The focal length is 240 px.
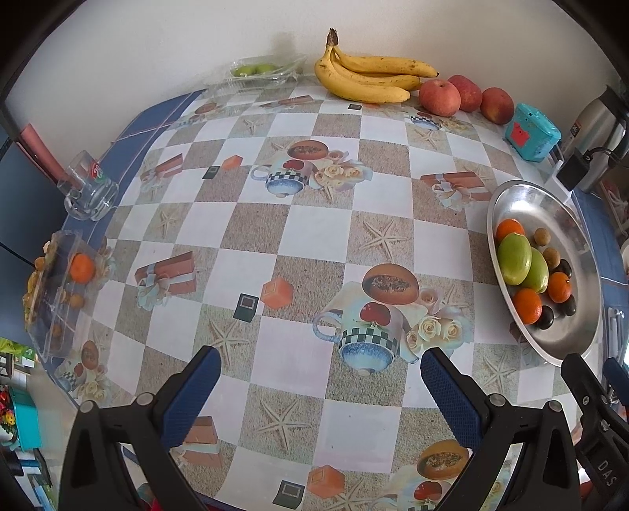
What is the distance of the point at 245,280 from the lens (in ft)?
0.740

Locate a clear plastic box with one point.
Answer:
(54,275)

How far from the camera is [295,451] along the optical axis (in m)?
0.166

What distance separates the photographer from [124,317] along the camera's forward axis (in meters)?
0.221

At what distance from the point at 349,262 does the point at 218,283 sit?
131 mm

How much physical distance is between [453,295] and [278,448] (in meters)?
0.212

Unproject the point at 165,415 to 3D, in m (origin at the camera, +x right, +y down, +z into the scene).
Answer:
(-0.050, 0.045, 0.057)

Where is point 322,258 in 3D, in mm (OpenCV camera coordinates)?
(3, -17, 228)

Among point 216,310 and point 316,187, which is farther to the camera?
point 316,187

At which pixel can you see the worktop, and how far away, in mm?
[298,244], 236 mm

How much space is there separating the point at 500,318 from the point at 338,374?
0.567ft

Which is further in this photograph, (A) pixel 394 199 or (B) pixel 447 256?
(A) pixel 394 199

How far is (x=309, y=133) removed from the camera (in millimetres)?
296

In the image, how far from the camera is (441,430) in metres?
0.161

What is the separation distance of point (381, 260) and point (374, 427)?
0.151 m

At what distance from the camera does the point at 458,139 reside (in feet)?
0.918

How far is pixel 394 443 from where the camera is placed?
0.532ft

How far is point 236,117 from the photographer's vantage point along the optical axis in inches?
12.91

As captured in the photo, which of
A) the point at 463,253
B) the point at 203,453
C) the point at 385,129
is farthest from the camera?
the point at 385,129
